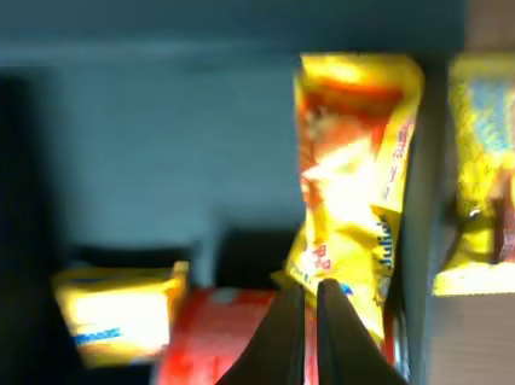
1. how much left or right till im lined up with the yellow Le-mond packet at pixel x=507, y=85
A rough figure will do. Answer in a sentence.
The lateral offset of the yellow Le-mond packet at pixel x=507, y=85 from the gripper fingertips is 8 cm to the right.
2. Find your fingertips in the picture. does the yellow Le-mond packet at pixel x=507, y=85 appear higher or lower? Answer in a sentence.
The yellow Le-mond packet at pixel x=507, y=85 is higher in the picture.
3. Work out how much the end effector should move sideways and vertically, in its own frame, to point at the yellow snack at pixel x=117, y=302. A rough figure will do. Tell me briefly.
You'd move 10 cm to the left and 8 cm down.
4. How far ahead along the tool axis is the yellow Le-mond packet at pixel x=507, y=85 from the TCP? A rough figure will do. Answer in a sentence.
Looking down the gripper's axis, the fingertips are behind the yellow Le-mond packet at pixel x=507, y=85 by 9 cm.
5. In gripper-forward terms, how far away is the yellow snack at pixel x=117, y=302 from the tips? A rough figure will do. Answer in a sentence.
Along the gripper's pointing direction, the yellow snack at pixel x=117, y=302 lies ahead of the fingertips by 8 cm.
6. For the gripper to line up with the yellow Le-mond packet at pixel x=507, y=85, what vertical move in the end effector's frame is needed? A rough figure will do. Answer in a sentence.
The vertical component of the yellow Le-mond packet at pixel x=507, y=85's offset from the gripper axis, in the wrist image, is 4 cm up.
